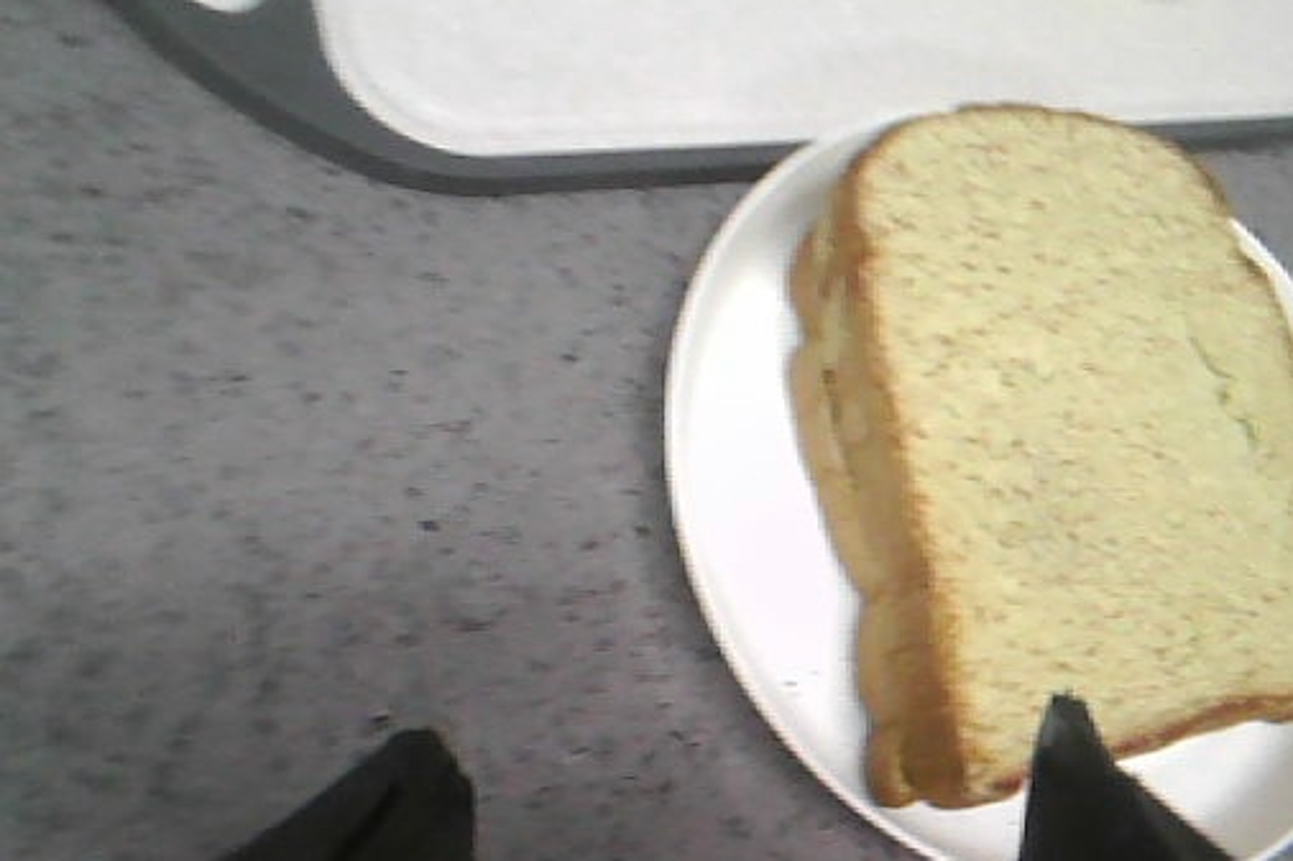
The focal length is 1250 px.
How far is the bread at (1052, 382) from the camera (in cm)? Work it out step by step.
Real size: about 14.1 cm
Endpoints: (978, 107), (1150, 746)
Apparent size = sqrt((1150 - 978)^2 + (746 - 107)^2) = 662 px
Depth = focal length * real size / apparent size = 1250 * 14.1 / 662 = 26.6 cm
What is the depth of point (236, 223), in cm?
24.3
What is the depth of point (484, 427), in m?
0.248
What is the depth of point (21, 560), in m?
0.211
